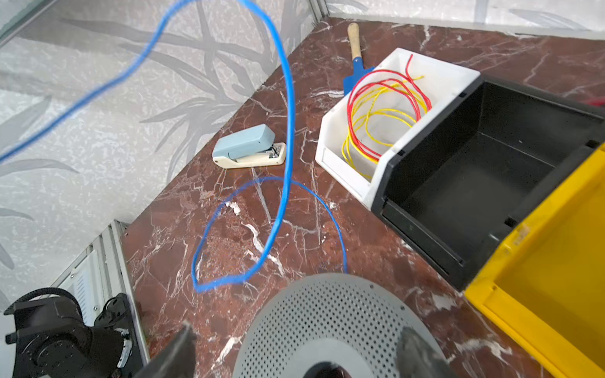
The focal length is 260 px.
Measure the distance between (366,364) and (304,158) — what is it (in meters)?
0.307

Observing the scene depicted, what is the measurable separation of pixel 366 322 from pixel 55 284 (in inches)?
29.47

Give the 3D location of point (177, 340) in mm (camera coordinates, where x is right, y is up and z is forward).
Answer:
(-40, -45, 81)

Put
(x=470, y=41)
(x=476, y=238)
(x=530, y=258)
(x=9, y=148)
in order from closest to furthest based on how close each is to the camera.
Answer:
(x=530, y=258) → (x=476, y=238) → (x=470, y=41) → (x=9, y=148)

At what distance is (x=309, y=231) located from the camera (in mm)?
384

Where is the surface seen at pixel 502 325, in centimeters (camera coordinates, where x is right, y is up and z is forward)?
(16.4, -10.5, 22.4)

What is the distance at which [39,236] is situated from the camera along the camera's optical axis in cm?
54.9

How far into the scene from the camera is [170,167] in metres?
0.658

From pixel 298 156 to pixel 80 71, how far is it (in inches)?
17.19

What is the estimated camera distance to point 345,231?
1.180 ft

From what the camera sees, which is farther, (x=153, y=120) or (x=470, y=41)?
(x=153, y=120)

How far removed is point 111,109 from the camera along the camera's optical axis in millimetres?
531

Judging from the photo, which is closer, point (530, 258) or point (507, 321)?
point (507, 321)

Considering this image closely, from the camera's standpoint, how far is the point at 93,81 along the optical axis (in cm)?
49.4

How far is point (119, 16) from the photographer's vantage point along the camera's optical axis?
0.478 metres

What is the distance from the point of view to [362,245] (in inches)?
13.41

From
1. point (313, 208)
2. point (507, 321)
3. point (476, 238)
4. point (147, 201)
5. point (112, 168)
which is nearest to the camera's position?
point (507, 321)

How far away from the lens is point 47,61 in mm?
443

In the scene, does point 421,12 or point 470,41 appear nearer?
point 470,41

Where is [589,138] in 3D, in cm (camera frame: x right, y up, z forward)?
(23.3, 3.9, 22.4)

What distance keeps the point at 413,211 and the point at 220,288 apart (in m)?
0.294

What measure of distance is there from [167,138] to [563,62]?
2.347 feet

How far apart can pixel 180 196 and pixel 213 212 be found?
0.121 metres
